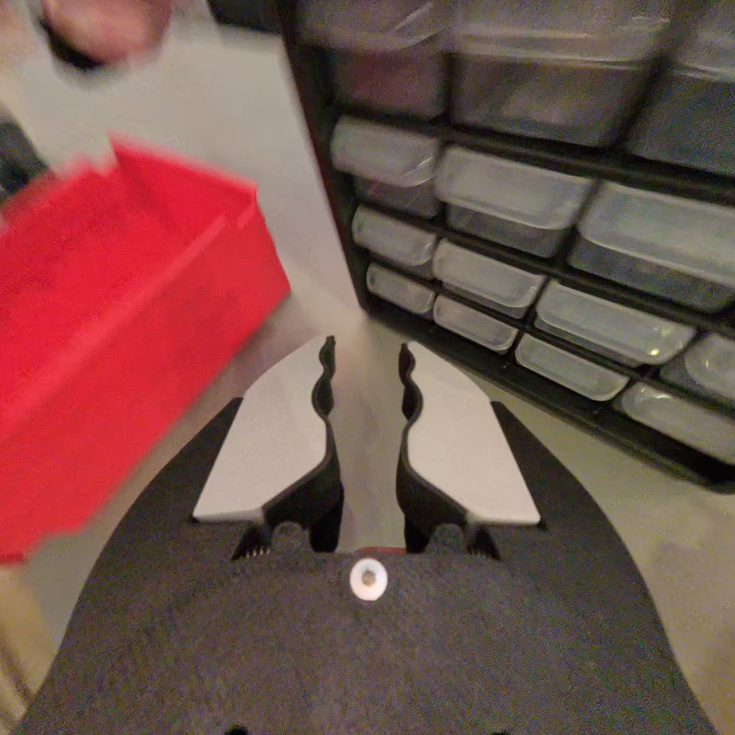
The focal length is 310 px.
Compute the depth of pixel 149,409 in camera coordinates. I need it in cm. 23.8 cm.
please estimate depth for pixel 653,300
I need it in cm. Around 12.4 cm.
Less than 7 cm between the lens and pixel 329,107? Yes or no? No.
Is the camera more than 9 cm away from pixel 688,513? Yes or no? Yes.
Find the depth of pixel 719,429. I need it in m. About 0.146 m.
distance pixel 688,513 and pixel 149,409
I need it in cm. Approximately 36.3 cm.
